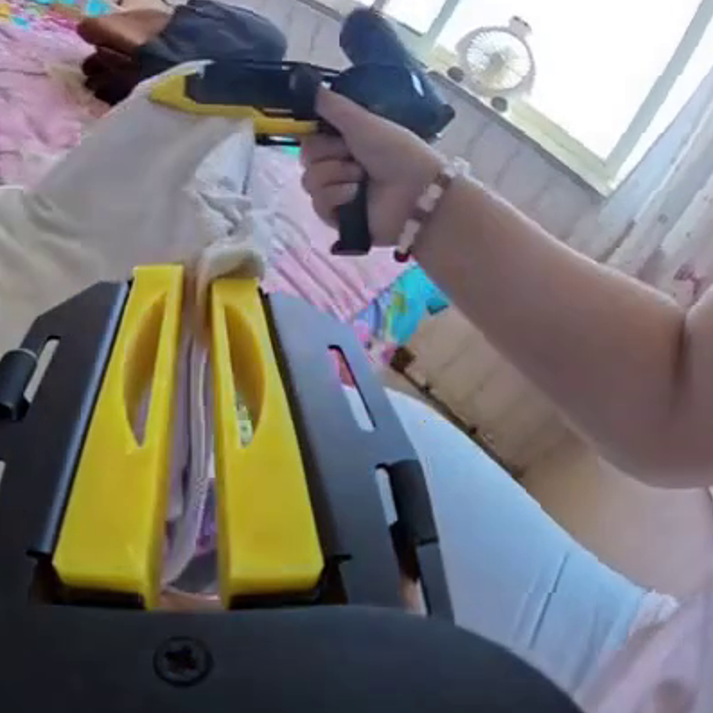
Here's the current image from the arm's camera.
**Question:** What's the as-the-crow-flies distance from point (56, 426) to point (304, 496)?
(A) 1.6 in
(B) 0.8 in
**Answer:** A

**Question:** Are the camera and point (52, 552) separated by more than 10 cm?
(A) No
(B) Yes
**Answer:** A

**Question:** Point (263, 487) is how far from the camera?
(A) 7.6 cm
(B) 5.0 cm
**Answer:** A

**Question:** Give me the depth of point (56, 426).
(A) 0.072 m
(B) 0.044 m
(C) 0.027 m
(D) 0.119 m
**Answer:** A

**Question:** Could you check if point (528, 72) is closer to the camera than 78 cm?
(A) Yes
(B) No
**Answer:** B

